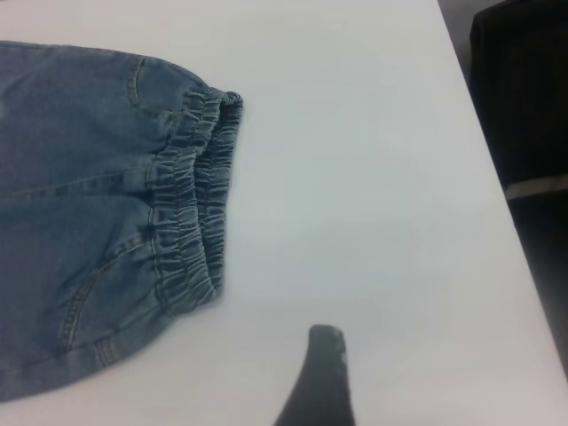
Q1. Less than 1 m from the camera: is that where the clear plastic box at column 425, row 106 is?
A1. I don't see a clear plastic box.

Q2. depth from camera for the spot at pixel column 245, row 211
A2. Around 0.508 m.

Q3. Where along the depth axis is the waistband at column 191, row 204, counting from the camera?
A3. Around 0.508 m.

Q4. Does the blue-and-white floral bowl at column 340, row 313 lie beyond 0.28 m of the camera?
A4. I don't see a blue-and-white floral bowl.

